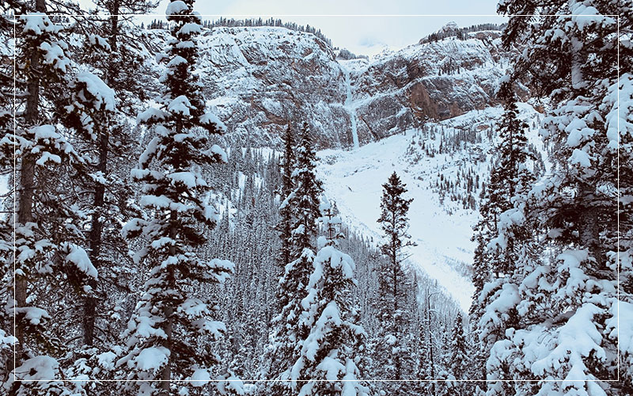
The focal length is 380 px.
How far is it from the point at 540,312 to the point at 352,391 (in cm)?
658

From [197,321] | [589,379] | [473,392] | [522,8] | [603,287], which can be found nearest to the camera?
[589,379]

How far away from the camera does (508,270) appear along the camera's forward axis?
15859mm

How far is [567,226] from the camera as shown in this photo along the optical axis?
786cm

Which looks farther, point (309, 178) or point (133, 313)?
point (309, 178)

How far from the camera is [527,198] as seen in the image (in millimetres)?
7582

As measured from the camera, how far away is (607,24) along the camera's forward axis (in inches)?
261

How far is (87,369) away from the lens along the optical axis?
29.8 feet

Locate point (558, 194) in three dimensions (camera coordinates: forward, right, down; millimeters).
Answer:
(7410, 4757, -70)

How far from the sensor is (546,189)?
23.4 ft

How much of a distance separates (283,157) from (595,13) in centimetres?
1521

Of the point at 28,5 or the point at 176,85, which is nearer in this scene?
the point at 28,5

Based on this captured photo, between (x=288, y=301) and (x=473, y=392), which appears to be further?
(x=473, y=392)

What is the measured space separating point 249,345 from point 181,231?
60567mm

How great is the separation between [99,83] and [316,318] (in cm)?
994

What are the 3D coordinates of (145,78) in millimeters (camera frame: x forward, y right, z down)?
(14859, -6760, -4699)

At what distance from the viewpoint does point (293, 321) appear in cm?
1667

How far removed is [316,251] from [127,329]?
31.9 feet

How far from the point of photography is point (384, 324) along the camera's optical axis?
79.7 feet

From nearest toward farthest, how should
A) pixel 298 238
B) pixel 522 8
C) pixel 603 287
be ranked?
pixel 603 287, pixel 522 8, pixel 298 238

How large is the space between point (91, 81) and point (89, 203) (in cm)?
575

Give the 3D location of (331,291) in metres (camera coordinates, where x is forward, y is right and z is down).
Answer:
(13.41, 0.55, 3.34)

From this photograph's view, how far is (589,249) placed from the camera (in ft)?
23.5
